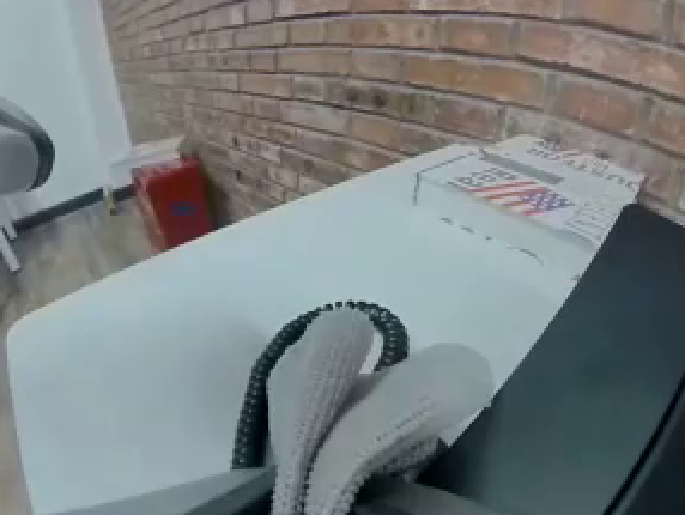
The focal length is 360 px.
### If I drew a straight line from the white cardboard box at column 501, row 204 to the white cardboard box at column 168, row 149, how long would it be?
121.7 cm.

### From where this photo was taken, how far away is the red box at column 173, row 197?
118.3 cm.

